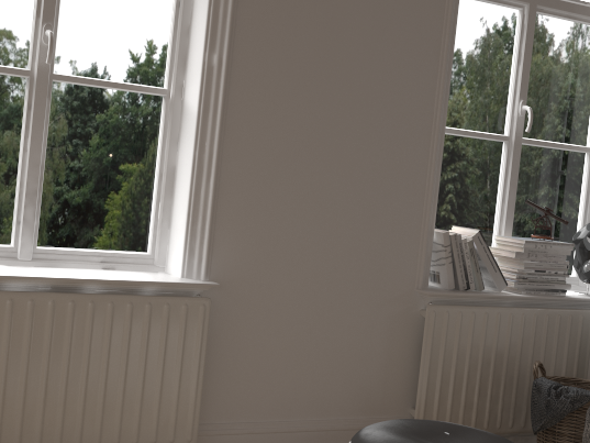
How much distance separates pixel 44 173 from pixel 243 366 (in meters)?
1.01

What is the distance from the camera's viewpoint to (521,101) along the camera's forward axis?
4377mm

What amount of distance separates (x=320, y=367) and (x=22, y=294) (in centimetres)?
124

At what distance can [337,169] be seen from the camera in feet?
12.2

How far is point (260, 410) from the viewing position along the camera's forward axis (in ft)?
11.9

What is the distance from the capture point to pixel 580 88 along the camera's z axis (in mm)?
4607

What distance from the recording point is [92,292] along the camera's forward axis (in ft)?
10.6

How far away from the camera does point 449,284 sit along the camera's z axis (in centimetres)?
402

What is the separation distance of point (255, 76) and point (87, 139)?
2.11ft

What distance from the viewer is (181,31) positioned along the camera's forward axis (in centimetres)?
351

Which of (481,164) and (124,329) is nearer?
(124,329)

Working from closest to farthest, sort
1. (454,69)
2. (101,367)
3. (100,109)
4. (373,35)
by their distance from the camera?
(101,367), (100,109), (373,35), (454,69)

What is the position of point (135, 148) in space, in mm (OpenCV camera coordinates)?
(-579, -264, 3504)

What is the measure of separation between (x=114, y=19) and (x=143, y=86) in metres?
0.26

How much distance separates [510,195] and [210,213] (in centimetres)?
158

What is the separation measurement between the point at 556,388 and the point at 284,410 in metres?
1.04

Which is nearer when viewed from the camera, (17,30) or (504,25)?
(17,30)

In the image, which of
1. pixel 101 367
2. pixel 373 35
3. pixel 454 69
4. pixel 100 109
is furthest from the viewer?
pixel 454 69

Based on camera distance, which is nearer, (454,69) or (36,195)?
(36,195)

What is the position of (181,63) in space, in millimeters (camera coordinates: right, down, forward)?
(-414, -578, 3527)

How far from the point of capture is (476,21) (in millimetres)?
4253

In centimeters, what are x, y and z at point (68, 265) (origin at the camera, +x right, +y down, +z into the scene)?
(-79, 15, 338)

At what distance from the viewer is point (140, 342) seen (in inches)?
129
